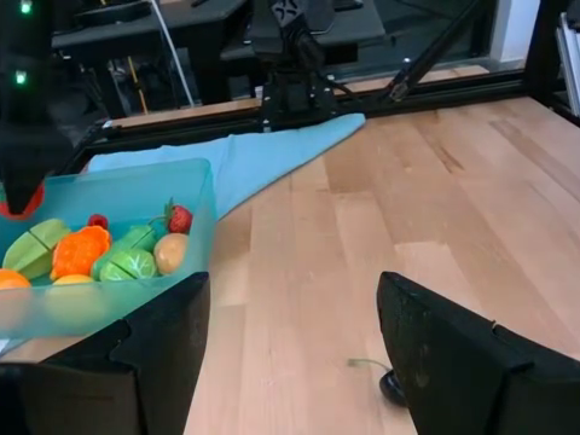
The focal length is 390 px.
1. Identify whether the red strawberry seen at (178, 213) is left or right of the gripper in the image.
left
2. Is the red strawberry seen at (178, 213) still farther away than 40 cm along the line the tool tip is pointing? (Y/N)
N.
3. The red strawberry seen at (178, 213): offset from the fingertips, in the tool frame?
Left by 9.9 cm, down by 7.9 cm and forward by 29.8 cm.
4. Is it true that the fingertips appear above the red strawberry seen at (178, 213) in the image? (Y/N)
N.
